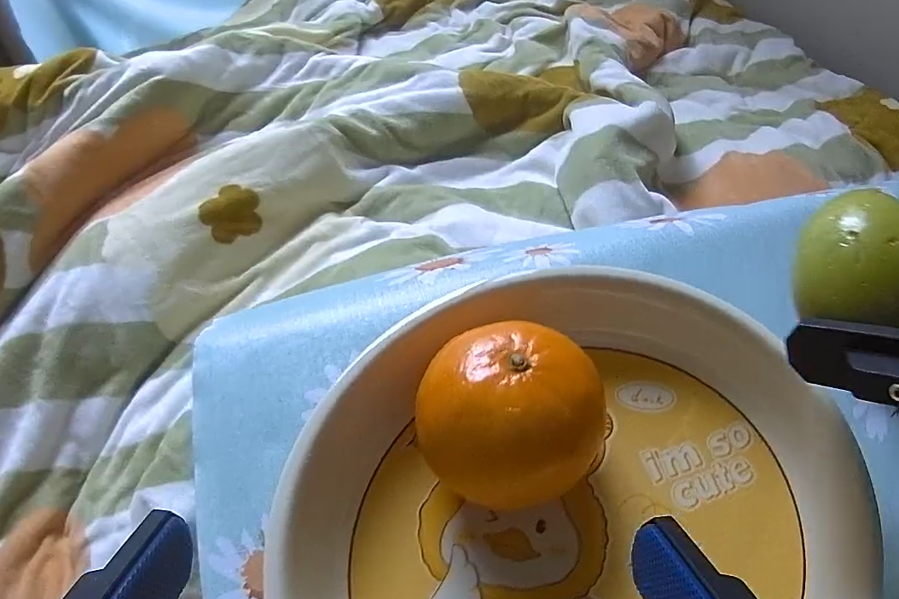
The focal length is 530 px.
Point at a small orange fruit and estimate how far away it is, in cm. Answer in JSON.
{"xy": [510, 409], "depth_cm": 13.7}
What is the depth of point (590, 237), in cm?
24.7
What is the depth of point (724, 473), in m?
0.163
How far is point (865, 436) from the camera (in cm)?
16.7
